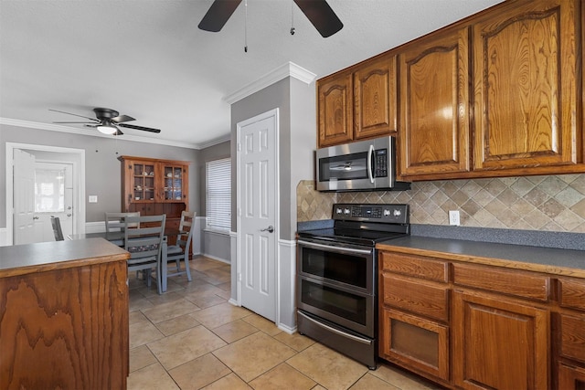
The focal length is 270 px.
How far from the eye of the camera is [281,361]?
2.01 metres

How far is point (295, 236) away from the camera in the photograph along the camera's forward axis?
8.06ft

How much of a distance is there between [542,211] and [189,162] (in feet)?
17.5

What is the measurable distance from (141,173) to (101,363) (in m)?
4.28

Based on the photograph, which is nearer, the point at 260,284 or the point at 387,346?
the point at 387,346

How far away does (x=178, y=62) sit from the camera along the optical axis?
2.35m

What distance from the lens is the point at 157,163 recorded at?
5.07m

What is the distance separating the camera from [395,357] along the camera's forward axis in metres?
1.85

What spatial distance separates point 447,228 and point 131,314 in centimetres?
315

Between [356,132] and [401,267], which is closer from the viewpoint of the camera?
[401,267]

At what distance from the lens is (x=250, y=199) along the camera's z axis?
9.42ft

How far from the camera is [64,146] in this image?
438 centimetres

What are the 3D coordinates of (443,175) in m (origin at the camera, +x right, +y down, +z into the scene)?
(1.07, -0.14, 1.93)

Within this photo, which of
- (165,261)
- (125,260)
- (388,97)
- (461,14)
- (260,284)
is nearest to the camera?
(125,260)

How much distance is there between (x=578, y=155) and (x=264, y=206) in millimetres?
2230

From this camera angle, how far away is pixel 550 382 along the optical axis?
4.30 feet

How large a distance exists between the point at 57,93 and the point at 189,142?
271 centimetres

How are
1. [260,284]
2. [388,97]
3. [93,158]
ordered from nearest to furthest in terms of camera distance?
[388,97] < [260,284] < [93,158]

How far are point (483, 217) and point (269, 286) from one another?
190 centimetres

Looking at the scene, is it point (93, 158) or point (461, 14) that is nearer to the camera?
point (461, 14)

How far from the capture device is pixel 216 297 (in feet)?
10.9

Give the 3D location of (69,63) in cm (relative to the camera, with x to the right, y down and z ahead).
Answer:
(-193, -114, 236)

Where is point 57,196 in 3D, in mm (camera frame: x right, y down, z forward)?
(-4872, 38, 5625)
